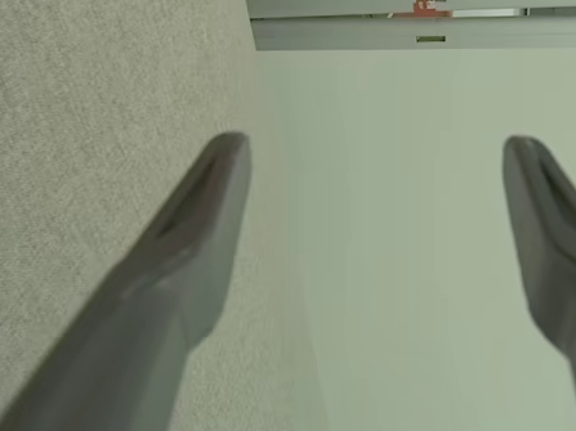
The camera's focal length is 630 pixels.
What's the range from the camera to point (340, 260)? 98.0 cm
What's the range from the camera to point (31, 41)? 20.1 cm
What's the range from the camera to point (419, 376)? 111.2 cm
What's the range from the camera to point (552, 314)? 8.4 cm
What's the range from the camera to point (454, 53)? 72.9 cm
